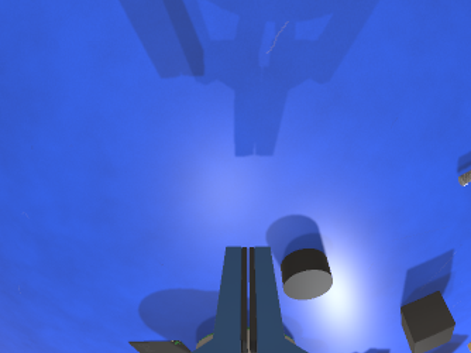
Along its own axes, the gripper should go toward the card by 78 millimeters to the left and 172 millimeters down.
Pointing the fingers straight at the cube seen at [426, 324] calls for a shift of 136 millimeters to the right and 109 millimeters down.
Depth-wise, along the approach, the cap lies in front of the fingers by 23 millimeters.
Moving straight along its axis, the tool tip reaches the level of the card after 41 millimeters.
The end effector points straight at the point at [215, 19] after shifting 12 millimeters to the left and 82 millimeters up.
